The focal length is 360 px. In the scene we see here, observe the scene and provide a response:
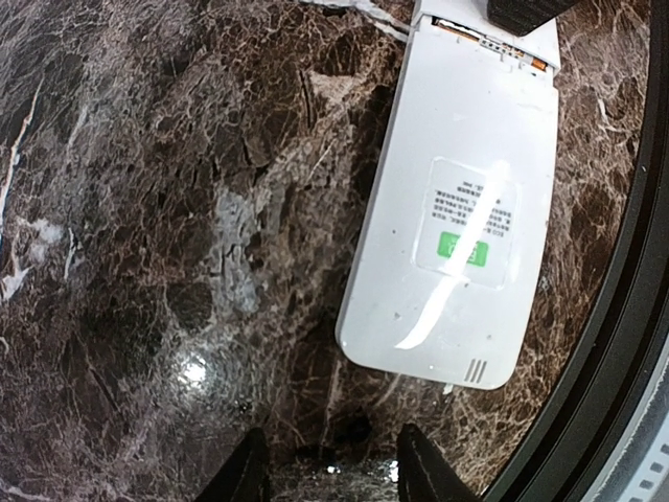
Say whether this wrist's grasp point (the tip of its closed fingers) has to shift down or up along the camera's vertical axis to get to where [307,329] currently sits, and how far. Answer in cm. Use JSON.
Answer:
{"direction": "up", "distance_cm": 3.0}

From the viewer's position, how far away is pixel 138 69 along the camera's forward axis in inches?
4.30

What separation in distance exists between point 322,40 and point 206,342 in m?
0.110

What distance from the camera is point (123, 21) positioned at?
0.110 metres

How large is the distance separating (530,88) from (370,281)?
0.270 feet

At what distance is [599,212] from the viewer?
0.369 ft

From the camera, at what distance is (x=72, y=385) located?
0.105 meters

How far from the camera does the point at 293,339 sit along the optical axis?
0.354 ft

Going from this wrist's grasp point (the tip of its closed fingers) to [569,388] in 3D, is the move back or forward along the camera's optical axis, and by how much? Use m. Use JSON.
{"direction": "forward", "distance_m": 0.018}

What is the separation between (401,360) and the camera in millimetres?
91

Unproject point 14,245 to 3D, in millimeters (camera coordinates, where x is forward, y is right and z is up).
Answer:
(106, -125, 3)

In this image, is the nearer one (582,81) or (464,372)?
(464,372)

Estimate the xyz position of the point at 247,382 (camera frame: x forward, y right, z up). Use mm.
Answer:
(107, -25, -41)

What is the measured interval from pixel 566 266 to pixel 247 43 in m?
0.140

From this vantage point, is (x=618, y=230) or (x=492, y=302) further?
(x=618, y=230)

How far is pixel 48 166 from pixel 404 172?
12.9cm

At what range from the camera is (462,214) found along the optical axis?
0.093m

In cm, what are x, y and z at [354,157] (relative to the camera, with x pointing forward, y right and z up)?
(11.0, 0.9, 3.0)

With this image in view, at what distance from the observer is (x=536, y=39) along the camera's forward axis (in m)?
0.096

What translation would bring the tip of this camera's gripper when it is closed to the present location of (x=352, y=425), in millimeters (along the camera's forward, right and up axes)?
(15, 6, -2)

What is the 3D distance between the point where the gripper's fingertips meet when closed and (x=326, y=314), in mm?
39

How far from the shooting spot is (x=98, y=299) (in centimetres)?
10.7

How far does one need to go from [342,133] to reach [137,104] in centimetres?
7.4

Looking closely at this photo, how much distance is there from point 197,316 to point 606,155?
16.9cm
